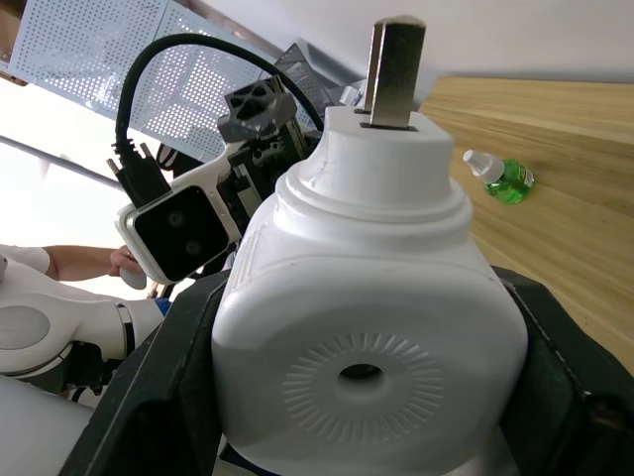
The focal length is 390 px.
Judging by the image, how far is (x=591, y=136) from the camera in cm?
40.9

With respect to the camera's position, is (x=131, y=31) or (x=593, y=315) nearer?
(x=593, y=315)

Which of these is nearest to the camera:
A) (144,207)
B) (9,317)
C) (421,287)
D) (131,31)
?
(421,287)

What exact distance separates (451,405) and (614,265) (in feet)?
1.181

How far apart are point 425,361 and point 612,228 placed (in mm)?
386

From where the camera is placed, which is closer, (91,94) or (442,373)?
(442,373)

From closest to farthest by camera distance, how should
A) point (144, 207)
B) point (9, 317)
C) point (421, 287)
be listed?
point (421, 287) < point (144, 207) < point (9, 317)

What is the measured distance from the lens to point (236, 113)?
0.201 m

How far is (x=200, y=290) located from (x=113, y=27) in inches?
46.44

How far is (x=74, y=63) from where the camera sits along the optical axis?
1.011 meters

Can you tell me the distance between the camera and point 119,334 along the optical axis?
31.4cm

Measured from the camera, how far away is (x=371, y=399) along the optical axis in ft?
0.242

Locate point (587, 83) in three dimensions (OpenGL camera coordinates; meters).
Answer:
(0.301, 0.170, -0.427)

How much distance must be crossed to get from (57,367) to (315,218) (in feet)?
1.002

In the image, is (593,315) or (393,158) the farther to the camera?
(593,315)

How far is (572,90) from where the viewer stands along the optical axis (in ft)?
1.459

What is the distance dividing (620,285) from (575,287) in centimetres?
3.7

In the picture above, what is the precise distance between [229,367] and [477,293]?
0.142 feet

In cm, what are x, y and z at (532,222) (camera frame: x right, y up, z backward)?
(24.1, 1.5, -43.2)

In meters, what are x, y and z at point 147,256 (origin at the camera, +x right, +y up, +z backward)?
(-0.089, -0.010, -0.202)

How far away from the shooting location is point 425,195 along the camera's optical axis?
6.5 cm

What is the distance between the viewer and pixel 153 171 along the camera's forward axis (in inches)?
7.96

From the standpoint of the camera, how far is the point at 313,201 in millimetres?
67
